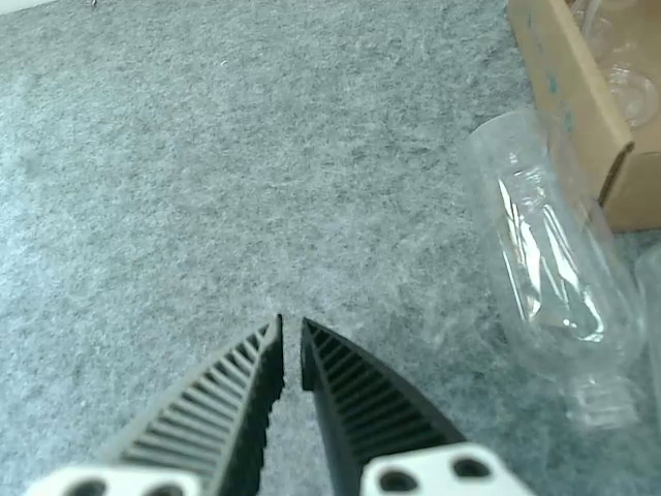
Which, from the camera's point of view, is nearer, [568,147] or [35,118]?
[568,147]

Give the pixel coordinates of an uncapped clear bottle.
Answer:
(546,258)

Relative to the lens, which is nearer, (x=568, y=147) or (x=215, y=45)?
(x=568, y=147)

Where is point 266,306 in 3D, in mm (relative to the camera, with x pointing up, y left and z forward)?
(-26, 28, 209)

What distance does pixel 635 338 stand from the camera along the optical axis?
0.145 metres

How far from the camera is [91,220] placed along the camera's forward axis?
10.41 inches

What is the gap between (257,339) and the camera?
0.384 feet

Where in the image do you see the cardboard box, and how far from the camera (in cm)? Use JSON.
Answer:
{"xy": [578, 93], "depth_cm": 17.2}

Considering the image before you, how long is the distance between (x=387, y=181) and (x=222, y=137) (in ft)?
0.352

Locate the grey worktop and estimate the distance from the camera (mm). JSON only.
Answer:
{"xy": [155, 155], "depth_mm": 280}

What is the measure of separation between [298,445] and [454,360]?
6.7 centimetres

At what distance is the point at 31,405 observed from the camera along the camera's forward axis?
212 mm

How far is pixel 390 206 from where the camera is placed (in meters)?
0.221

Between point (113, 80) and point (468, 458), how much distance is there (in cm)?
35.0

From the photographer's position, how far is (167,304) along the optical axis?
222mm

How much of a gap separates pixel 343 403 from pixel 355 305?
105mm

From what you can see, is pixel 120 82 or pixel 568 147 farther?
pixel 120 82

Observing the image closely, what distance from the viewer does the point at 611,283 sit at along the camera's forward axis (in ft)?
0.483

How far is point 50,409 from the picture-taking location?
0.684 ft

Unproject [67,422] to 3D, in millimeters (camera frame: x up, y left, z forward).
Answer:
(-75, 114, 203)
